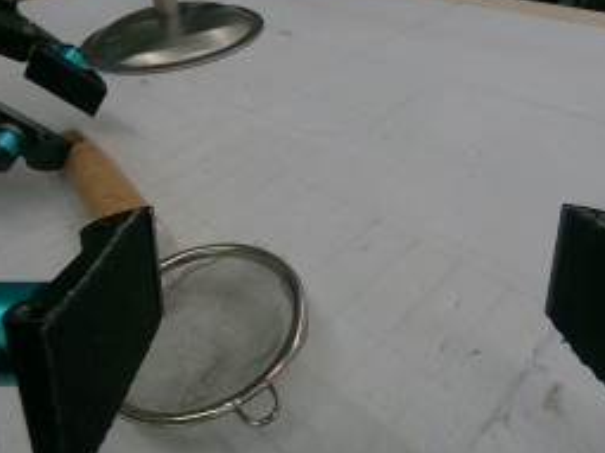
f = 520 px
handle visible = true
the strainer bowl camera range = 18.0 centimeters
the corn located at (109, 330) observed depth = not in frame
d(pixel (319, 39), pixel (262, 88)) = 8.9 centimeters
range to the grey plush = no grey plush visible
